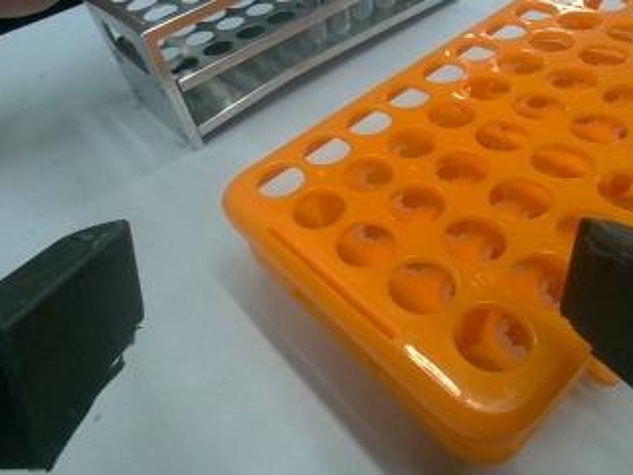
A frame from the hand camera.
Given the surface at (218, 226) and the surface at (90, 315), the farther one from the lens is the surface at (218, 226).
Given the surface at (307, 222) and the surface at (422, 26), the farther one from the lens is the surface at (422, 26).
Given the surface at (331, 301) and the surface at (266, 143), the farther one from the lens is the surface at (266, 143).
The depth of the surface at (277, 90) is 0.292 meters.
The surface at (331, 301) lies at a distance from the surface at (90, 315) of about 0.067 meters.
